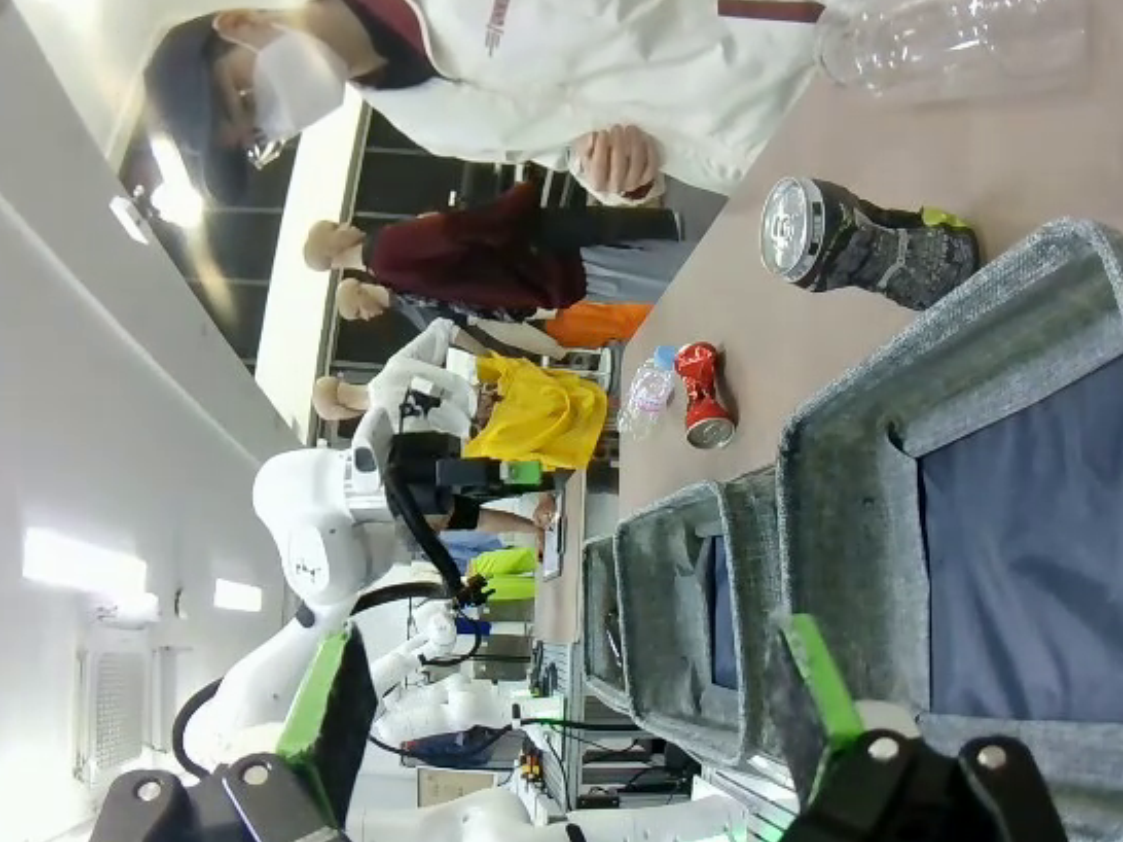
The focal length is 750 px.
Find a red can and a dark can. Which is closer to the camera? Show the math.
Red can: at (708, 427), depth ≈ 78.5 cm
Dark can: at (827, 241), depth ≈ 35.4 cm
Depths: 35.4 < 78.5
Closer to the camera: dark can
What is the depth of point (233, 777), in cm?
9.1
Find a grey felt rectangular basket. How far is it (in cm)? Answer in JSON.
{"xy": [1084, 295], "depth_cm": 25.8}
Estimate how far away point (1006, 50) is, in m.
0.33
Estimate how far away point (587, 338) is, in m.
3.27
